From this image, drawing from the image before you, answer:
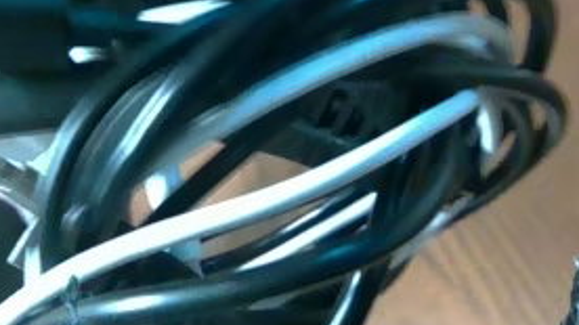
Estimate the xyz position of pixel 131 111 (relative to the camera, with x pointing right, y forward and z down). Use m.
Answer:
(-0.022, 0.099, -0.007)

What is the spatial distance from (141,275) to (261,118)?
2.9 centimetres

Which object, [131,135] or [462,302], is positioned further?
[462,302]

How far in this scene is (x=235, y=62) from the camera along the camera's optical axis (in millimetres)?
98

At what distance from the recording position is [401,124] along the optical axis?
0.363ft

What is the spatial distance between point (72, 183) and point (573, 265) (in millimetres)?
285

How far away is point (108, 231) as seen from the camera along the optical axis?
0.10m

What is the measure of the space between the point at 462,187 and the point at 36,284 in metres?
0.07

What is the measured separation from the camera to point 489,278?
353 mm

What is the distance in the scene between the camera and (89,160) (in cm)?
10.2

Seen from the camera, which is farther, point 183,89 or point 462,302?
point 462,302

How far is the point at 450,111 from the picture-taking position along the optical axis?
108 mm

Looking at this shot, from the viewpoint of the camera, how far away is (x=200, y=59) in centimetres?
9.6

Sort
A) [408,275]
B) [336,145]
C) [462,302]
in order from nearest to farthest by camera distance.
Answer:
[336,145], [462,302], [408,275]

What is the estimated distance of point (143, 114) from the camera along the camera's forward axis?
0.321ft

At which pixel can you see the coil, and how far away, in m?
(313, 84), 0.102 m

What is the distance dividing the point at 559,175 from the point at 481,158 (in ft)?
0.87

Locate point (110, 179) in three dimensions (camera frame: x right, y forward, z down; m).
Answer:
(-0.026, 0.101, 0.002)
